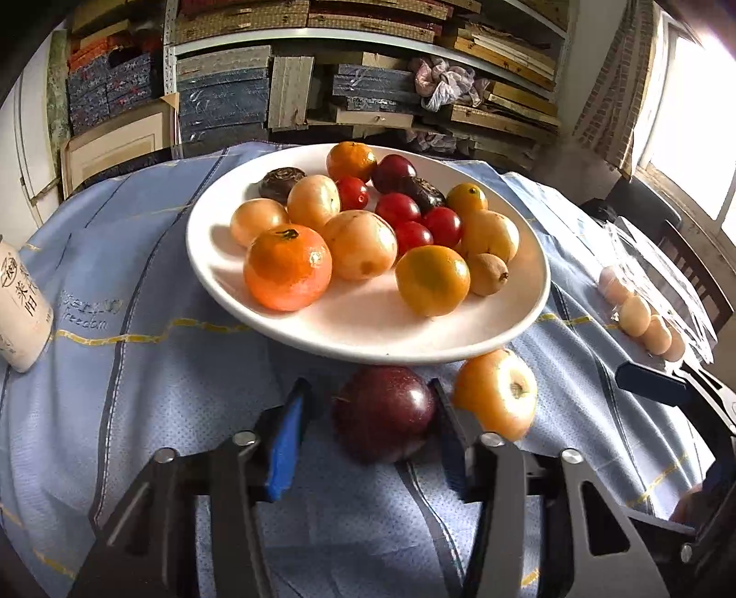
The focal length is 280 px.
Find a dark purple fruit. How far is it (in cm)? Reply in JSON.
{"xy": [384, 412], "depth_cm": 9.1}
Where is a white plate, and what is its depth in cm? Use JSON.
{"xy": [529, 295], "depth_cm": 15.3}
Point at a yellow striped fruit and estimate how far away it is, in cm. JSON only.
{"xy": [499, 393], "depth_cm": 10.4}
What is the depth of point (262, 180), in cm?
20.5
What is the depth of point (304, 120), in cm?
99.8
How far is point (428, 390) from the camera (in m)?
0.104
